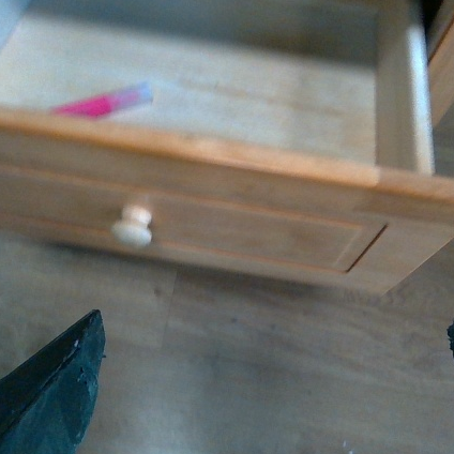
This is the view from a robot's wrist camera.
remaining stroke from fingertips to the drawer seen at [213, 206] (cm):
14.0
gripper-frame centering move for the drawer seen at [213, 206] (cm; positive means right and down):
[-2.1, 4.2]
